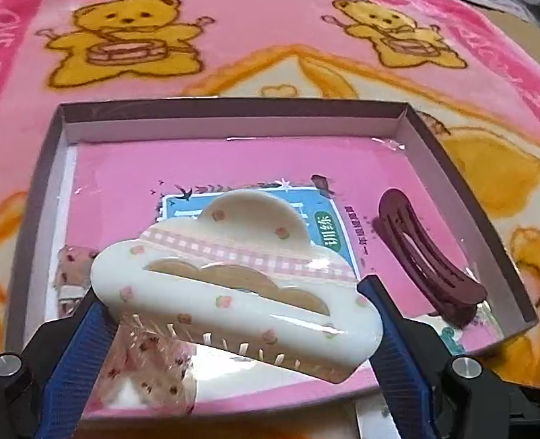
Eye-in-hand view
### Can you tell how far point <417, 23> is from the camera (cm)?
About 58.8 centimeters.

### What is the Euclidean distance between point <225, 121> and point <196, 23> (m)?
About 0.212 meters.

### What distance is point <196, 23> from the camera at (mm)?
About 457 millimeters.

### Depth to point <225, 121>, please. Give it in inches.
About 12.8 inches.

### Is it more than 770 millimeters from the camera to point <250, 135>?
No.

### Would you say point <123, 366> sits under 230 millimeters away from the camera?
Yes.

